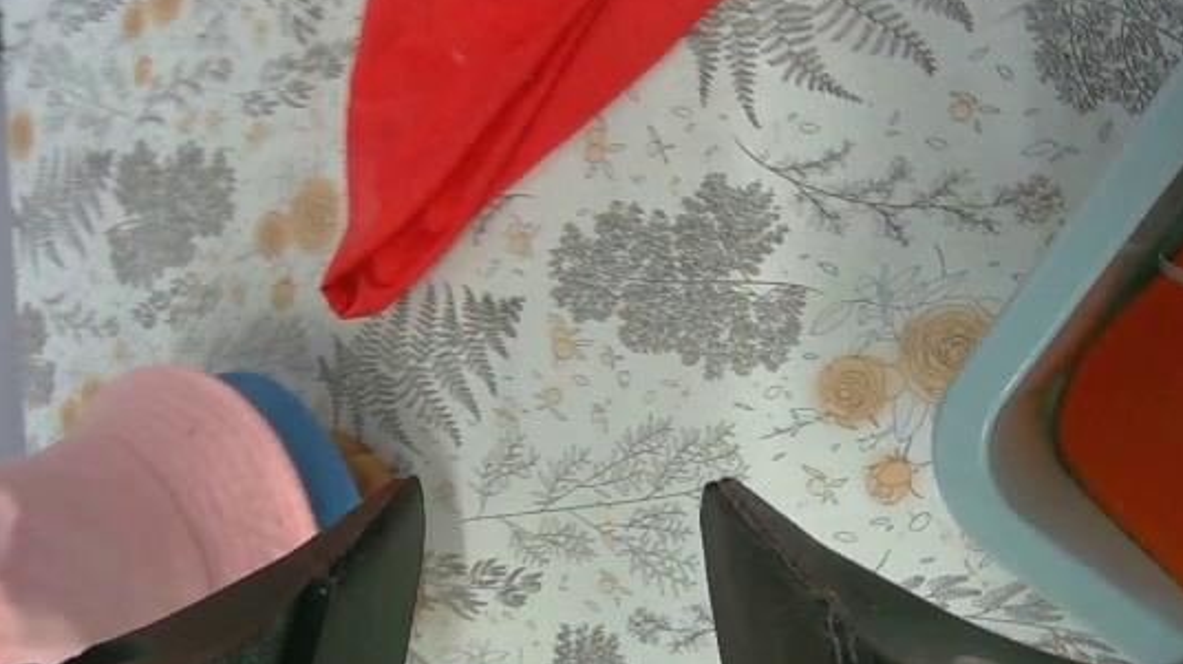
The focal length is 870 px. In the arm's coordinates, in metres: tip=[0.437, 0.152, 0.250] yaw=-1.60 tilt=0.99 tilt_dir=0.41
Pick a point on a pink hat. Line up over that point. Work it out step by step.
Pink hat: at (20, 561)
Going straight down, the gripper lands at: (888, 421)
Gap right in the image: about -0.259 m
Gap up in the image: about -0.049 m
Image right, in the arm's axes = (cos(yaw), sin(yaw)) = (cos(-1.60), sin(-1.60)) = (-0.029, -1.000)
Image up, in the arm's axes = (-sin(yaw), cos(yaw)) = (1.000, -0.029)
Move = gap right * image right + gap up * image up = -0.259 * (-0.029, -1.000) + (-0.049) * (1.000, -0.029) = (-0.041, 0.260) m
New position = tip + move = (0.437, 0.152) + (-0.041, 0.260) = (0.396, 0.412) m
Distance to move = sqrt((-0.041)^2 + 0.260^2) = 0.263 m
Lined up before moving (within 0.02 m)? 0.263 >= 0.02, so no
